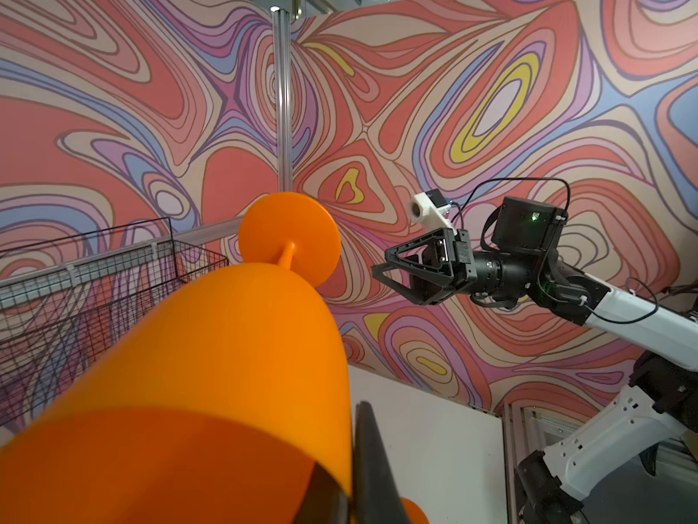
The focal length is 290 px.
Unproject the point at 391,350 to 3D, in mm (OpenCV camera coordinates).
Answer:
(139, 269, 957)

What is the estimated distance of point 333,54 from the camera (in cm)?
76.5

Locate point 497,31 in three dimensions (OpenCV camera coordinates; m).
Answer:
(0.308, -0.450, 0.609)

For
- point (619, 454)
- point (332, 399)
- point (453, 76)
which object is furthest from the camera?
point (453, 76)

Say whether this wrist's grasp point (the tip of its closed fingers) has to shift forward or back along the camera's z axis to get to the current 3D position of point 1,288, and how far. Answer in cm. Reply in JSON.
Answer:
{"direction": "forward", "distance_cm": 28.4}

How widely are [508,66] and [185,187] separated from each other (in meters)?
0.743

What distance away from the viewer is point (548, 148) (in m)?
0.636

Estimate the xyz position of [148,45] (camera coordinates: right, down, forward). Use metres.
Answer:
(-0.379, -0.382, 0.538)

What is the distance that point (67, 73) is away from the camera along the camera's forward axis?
1.464 feet

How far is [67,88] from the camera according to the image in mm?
448

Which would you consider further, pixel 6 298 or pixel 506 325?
pixel 506 325

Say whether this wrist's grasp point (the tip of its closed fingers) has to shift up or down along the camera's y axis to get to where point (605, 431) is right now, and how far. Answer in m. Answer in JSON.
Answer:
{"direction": "down", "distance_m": 0.196}

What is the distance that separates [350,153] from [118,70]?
520 millimetres

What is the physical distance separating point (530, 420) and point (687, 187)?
0.600 metres

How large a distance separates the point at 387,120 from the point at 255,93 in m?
0.363

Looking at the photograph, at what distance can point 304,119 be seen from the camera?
855 mm

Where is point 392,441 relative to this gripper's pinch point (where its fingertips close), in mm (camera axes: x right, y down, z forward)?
(109, 361, 632)

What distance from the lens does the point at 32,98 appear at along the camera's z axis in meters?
0.415

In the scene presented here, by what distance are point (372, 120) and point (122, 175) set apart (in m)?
0.574

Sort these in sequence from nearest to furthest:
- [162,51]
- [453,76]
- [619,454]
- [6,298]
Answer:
[6,298] → [619,454] → [162,51] → [453,76]

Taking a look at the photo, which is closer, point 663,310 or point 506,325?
point 663,310

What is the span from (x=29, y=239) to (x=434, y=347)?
0.913 metres

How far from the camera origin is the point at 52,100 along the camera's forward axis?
1.426ft

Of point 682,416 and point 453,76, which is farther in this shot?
point 453,76

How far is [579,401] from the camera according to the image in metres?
0.770

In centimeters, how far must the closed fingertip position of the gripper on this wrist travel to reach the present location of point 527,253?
37.7

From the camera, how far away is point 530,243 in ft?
1.225
